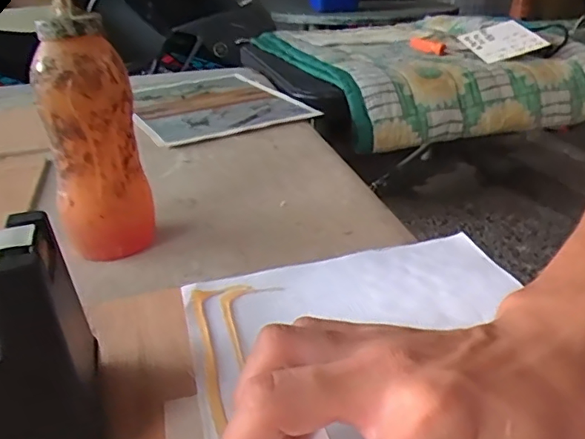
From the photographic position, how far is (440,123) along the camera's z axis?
2.565ft

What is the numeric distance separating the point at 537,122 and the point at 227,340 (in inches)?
27.40

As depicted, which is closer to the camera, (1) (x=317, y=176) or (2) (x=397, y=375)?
(2) (x=397, y=375)

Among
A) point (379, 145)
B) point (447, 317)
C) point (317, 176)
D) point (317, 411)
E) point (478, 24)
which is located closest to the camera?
point (317, 411)

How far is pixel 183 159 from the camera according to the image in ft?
1.94

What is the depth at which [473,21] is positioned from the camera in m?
1.17

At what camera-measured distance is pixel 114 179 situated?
38.0 centimetres

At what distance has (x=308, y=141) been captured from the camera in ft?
2.01

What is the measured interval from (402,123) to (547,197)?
6.280 feet

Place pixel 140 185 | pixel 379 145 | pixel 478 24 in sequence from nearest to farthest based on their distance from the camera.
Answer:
pixel 140 185 → pixel 379 145 → pixel 478 24

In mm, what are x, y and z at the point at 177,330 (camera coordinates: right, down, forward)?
(-64, 62, 313)

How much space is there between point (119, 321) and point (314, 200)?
205mm

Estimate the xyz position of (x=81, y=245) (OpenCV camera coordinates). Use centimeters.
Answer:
(-14.9, 1.8, 39.7)

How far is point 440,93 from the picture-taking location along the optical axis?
2.592ft

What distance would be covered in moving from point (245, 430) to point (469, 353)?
0.258 feet

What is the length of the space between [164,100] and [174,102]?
2.7 centimetres

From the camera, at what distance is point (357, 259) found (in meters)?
0.37

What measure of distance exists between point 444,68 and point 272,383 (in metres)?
0.76

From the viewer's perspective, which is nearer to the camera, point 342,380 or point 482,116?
point 342,380

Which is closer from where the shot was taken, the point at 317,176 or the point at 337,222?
the point at 337,222

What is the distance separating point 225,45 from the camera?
74.75 inches

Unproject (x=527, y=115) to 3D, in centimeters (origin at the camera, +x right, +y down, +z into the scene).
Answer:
(35.6, -15.8, 82.1)

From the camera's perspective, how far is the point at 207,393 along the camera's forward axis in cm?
26.5
